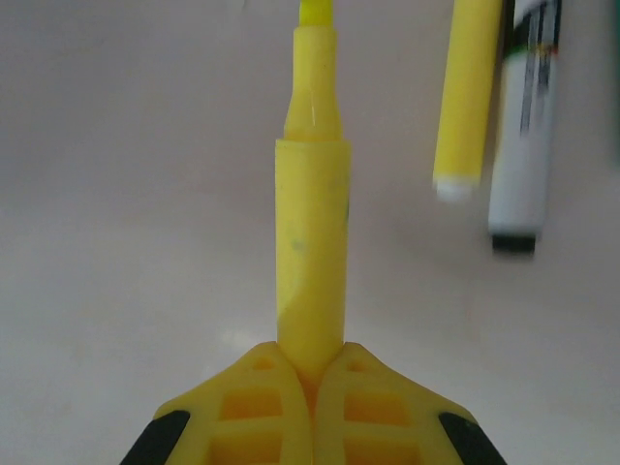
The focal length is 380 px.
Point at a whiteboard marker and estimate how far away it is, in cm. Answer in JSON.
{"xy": [517, 207], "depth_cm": 12.3}
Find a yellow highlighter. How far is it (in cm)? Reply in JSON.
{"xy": [477, 18], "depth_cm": 12.3}
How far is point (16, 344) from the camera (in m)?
0.22
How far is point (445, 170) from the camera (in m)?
0.13
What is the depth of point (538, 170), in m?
0.12
